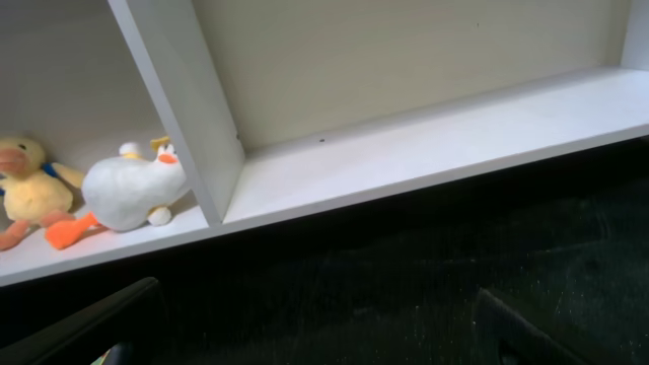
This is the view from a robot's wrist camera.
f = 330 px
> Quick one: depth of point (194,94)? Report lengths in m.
Looks like 0.324 m.
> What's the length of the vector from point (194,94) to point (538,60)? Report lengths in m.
Approximately 0.475 m.
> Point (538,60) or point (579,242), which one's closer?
point (579,242)
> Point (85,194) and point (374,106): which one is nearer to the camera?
That would be point (85,194).
